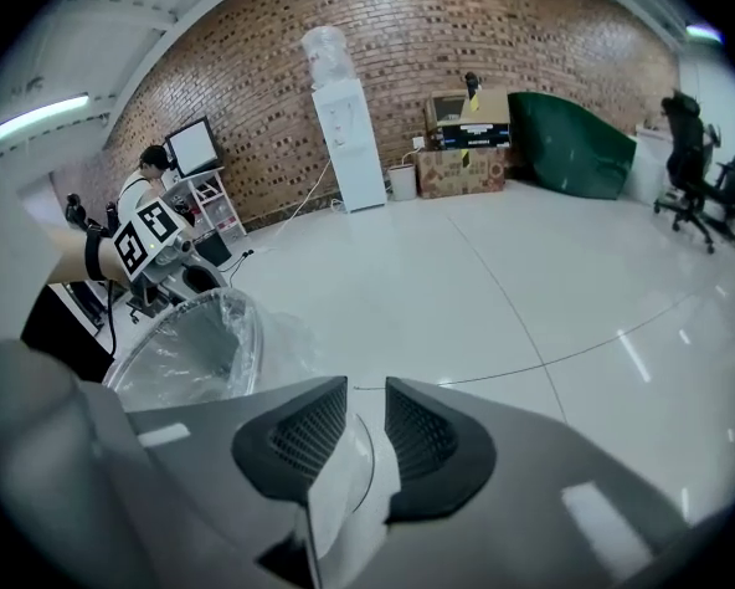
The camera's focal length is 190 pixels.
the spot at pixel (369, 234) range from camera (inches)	36.4
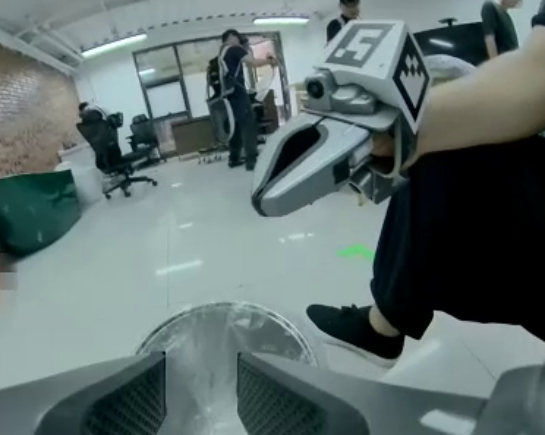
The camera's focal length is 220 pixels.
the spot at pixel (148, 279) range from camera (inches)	32.6
